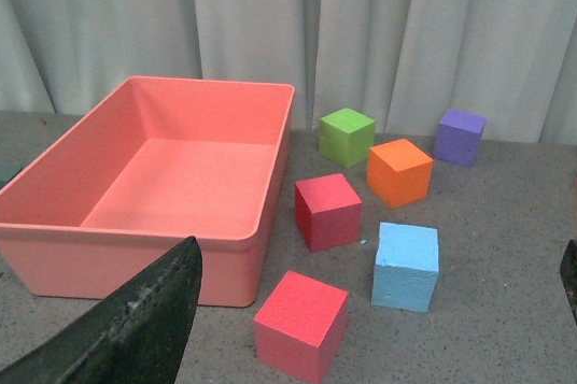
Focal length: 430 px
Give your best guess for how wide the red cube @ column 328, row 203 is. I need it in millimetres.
79

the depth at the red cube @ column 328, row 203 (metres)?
0.471

